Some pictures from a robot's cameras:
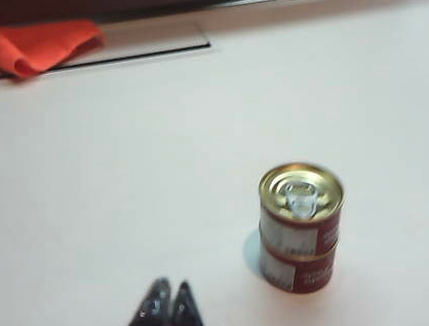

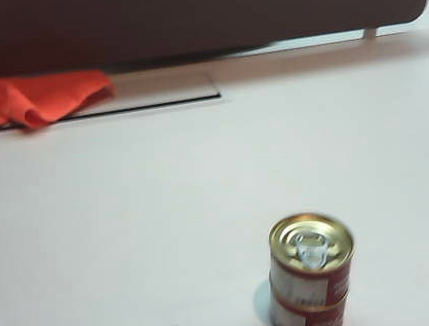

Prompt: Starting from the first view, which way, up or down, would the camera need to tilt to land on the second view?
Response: up

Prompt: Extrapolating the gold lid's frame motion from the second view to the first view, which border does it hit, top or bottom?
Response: top

